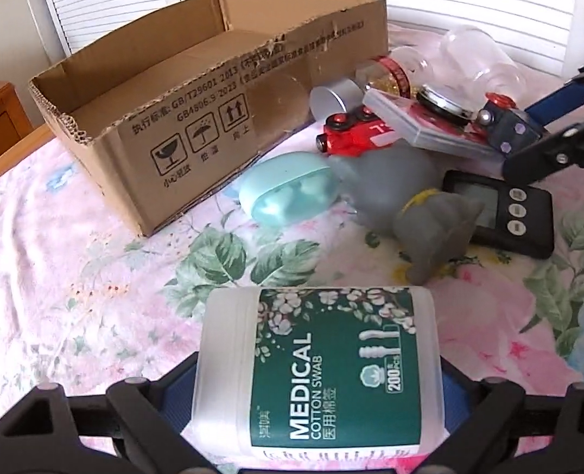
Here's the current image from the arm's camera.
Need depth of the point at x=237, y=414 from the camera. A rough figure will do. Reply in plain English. The point at x=237, y=414 appears at a camera distance of 117 mm.
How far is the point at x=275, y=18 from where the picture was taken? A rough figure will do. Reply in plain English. The estimated depth of the point at x=275, y=18 from the camera is 394 mm.
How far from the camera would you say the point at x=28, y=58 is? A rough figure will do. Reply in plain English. The distance from the camera to the point at x=28, y=58 comes out to 1167 mm.
